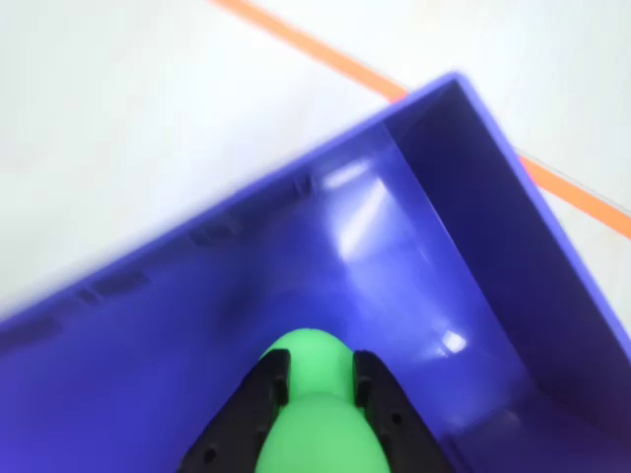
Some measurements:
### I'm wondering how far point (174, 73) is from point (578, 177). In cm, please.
Around 22.4 centimetres.

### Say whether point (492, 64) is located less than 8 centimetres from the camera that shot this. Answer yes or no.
No.

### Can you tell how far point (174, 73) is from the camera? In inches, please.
Somewhere near 7.6 inches.

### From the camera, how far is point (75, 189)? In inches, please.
It's 6.9 inches away.

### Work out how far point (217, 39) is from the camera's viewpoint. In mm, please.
Roughly 198 millimetres.

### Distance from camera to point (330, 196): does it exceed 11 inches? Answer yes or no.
No.

